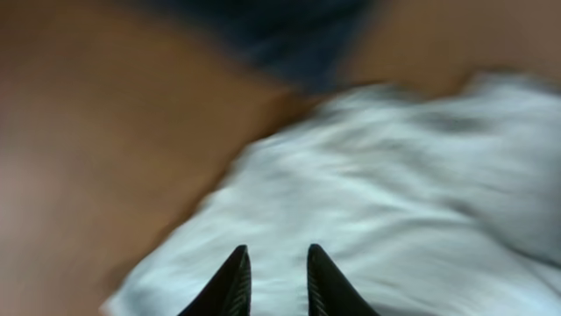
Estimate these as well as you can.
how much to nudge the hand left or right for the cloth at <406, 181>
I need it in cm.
13.2 centimetres right.
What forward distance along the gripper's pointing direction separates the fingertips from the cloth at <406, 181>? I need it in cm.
18.7 centimetres.
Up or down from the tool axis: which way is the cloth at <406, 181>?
Down.
